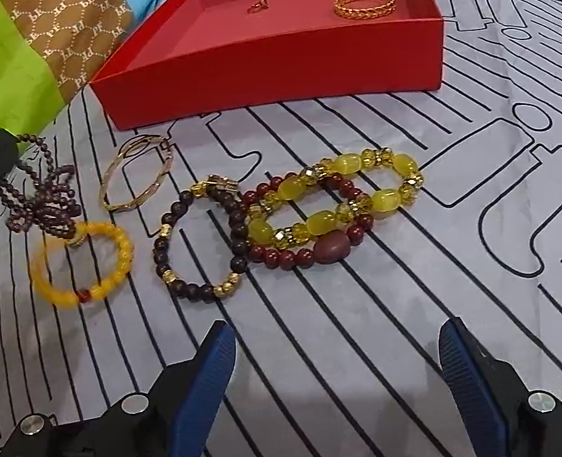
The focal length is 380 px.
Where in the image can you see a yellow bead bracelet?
(82, 263)

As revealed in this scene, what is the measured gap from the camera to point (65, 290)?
20.0 centimetres

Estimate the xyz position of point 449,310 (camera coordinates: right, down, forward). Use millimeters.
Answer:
(66, 33, 139)

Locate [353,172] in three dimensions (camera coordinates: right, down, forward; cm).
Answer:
(3.6, -2.8, 18.6)

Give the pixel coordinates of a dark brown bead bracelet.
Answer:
(202, 238)

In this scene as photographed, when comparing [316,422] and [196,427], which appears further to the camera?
[316,422]

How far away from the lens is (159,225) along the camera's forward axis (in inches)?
8.16

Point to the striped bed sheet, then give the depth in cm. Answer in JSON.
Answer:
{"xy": [396, 311], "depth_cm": 14.5}

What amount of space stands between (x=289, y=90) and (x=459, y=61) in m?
0.12

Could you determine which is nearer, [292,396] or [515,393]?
[515,393]

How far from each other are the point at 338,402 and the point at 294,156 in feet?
0.43

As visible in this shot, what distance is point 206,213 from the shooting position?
0.20 metres

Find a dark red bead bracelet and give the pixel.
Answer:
[333, 247]

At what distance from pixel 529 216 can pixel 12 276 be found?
1.046 ft

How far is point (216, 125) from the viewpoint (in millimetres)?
246

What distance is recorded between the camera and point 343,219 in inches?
6.57

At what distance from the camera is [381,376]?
0.13m

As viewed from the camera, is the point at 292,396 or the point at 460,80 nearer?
the point at 292,396

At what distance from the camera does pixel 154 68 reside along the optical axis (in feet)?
0.74

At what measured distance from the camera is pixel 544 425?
57mm

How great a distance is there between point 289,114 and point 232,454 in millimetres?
190
